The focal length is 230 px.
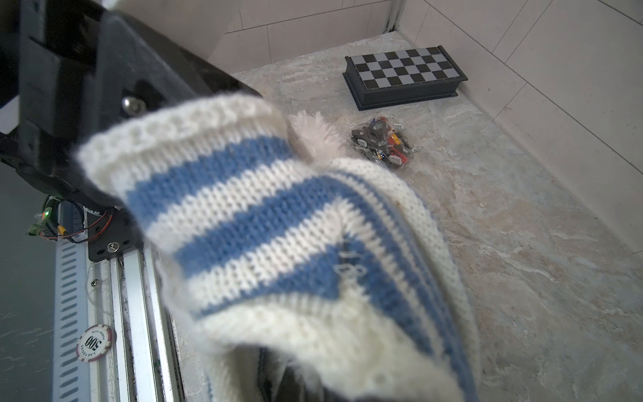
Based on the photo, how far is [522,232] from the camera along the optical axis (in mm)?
389

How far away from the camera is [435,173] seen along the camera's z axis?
0.436 metres

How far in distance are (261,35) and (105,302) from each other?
2.034 ft

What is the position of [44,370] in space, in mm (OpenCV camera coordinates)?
(-333, 179, 281)

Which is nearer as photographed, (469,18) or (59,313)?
(59,313)

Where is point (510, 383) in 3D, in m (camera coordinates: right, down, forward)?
(0.265, 0.204, 0.296)

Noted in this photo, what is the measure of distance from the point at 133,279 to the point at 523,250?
62.0cm

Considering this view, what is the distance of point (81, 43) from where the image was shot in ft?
0.268

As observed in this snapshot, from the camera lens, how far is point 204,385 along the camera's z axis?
28.5 centimetres

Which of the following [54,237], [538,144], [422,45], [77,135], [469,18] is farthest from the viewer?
[422,45]

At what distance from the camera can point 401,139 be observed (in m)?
0.444

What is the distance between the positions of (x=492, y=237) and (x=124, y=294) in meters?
0.586

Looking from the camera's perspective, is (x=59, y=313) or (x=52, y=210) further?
(x=52, y=210)

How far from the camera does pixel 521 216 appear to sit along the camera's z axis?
40.3 cm

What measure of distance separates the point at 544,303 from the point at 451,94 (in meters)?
0.434

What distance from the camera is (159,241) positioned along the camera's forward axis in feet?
0.171

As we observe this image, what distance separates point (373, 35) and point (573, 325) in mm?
780

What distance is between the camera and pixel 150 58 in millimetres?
75

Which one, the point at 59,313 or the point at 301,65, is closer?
the point at 59,313

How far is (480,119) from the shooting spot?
19.81 inches

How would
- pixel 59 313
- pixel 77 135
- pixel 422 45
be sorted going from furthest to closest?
1. pixel 422 45
2. pixel 59 313
3. pixel 77 135

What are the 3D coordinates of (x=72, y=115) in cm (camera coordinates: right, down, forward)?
(-8.8, -3.5, 8.4)

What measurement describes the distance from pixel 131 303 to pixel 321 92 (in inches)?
20.27
